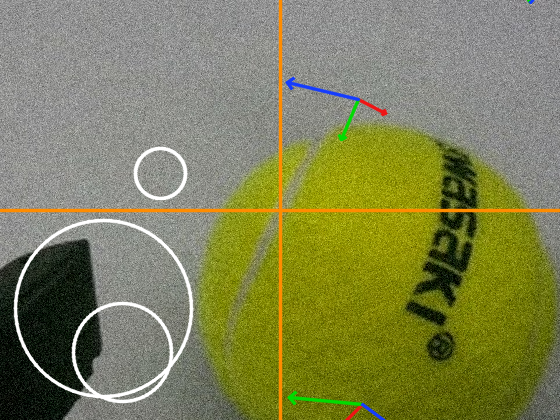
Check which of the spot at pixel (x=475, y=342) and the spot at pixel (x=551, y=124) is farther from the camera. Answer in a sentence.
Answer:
It's the spot at pixel (x=551, y=124).
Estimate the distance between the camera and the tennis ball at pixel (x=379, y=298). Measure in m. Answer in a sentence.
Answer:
It's 0.073 m away.
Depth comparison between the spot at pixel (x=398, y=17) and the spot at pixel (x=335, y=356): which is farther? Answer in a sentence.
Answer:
It's the spot at pixel (x=398, y=17).
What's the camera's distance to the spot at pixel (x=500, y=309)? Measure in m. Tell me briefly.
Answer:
Looks like 0.074 m.
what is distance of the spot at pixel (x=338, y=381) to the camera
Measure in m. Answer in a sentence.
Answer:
It's roughly 0.074 m from the lens.
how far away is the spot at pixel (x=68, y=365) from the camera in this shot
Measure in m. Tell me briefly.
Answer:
0.077 m, roughly.
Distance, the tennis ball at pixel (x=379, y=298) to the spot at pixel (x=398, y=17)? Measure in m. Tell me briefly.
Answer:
Around 0.141 m.
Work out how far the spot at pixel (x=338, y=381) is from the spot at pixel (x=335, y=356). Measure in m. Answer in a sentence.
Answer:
They're about 0.004 m apart.
